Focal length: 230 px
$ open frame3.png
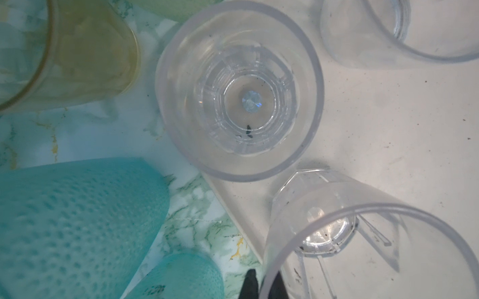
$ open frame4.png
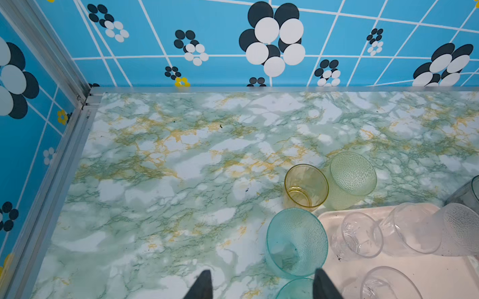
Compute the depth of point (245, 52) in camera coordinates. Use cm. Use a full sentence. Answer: The z-distance from the camera to point (245, 52) is 55cm.
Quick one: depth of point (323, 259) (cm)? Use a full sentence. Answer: The depth of point (323, 259) is 27cm.
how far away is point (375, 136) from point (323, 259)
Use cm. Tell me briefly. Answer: Straight-line distance, point (323, 259) to point (375, 136): 36cm.
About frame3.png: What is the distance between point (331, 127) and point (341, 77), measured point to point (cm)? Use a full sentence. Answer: Taking depth into account, point (331, 127) and point (341, 77) are 3cm apart.
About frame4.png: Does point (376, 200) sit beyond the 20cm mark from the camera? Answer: yes
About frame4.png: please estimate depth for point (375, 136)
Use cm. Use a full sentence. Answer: The distance between the lens and point (375, 136) is 51cm.
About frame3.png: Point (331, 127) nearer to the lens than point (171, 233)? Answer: yes
